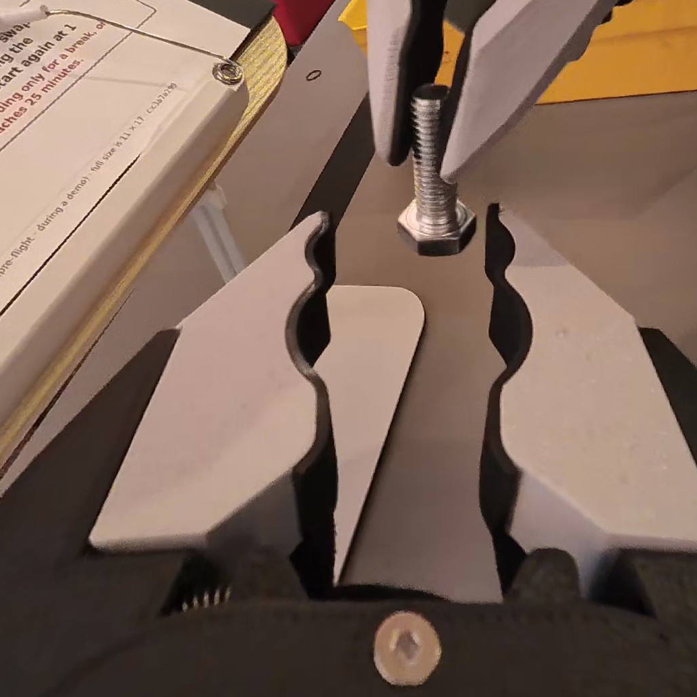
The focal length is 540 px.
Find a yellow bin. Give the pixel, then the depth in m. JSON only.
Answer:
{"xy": [675, 44], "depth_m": 0.302}

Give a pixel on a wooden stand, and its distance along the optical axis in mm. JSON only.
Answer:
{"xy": [118, 268], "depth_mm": 201}

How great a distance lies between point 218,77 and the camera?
21.9cm

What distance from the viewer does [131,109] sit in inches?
8.57

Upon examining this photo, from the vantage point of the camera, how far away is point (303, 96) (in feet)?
1.871

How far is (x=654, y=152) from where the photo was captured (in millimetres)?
319

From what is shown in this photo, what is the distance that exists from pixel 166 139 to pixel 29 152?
4.9cm

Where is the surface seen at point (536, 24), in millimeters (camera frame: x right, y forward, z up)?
(34, 87, 59)

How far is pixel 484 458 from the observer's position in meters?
0.078

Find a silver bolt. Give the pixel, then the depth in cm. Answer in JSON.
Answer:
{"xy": [428, 156], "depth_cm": 10.7}

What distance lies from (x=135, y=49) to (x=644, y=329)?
0.775 ft

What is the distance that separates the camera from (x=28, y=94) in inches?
8.38

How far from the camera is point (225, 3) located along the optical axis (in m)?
0.249

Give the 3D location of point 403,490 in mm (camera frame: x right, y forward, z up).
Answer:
(30, 286, -68)

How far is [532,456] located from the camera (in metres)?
0.071
